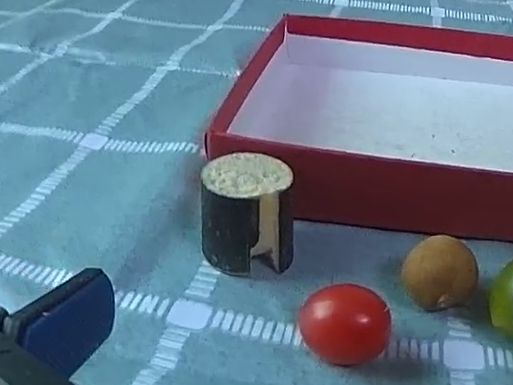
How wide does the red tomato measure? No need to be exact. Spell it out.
Three centimetres.
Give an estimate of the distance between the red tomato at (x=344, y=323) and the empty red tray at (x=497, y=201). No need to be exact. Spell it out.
Nine centimetres.
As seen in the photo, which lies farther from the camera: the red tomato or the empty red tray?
The empty red tray.
